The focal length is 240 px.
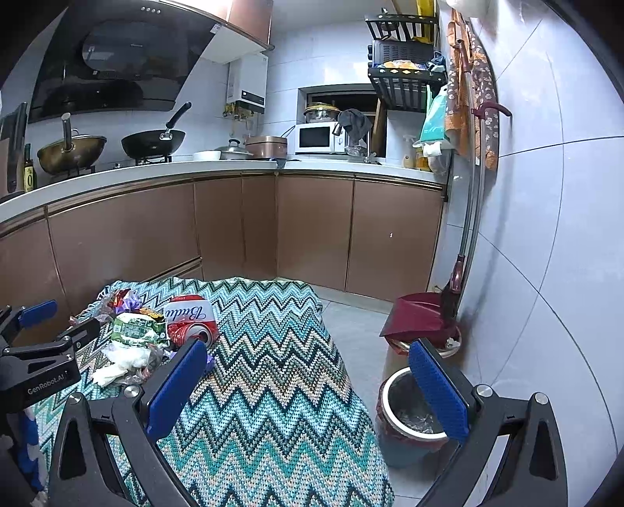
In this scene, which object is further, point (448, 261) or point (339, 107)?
point (339, 107)

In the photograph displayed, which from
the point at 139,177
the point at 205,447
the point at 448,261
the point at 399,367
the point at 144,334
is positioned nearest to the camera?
the point at 205,447

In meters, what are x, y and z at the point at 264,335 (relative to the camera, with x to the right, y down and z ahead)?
(-0.080, 0.116, 0.417)

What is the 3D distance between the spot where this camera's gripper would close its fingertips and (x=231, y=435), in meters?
0.21

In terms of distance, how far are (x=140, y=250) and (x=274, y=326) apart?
0.54 m

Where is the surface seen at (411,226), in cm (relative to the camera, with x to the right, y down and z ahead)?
(50.0, -22.0, 108.1)

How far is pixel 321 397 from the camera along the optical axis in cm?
29.6

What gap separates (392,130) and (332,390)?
1.66 m

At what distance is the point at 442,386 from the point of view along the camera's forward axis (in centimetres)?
7.5

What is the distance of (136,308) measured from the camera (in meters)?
0.38

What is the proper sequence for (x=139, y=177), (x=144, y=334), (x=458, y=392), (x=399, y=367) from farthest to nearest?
(x=399, y=367)
(x=139, y=177)
(x=144, y=334)
(x=458, y=392)

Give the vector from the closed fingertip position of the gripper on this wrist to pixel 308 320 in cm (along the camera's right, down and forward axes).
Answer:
(-0.2, 5.7, 32.6)

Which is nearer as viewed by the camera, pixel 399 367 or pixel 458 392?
pixel 458 392

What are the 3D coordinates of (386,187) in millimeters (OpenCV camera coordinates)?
(376, -404, 1066)

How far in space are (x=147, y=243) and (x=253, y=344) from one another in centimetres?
55.4

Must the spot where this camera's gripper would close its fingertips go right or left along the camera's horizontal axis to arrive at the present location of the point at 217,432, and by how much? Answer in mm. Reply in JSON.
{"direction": "left", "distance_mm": 113}

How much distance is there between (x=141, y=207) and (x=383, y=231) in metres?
1.05

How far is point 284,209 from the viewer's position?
133.7 centimetres

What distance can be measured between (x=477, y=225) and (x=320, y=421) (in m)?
0.65

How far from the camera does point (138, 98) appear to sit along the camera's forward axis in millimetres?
742

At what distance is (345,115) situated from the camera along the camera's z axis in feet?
4.10

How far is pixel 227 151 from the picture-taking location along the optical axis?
1.33m

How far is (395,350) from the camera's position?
697mm

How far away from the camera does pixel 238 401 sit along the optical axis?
28.2cm

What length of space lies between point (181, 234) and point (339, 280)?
2.887 ft

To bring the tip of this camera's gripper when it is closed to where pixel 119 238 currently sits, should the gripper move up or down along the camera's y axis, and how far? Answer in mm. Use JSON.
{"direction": "up", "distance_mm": 135}

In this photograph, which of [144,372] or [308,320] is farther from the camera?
[308,320]
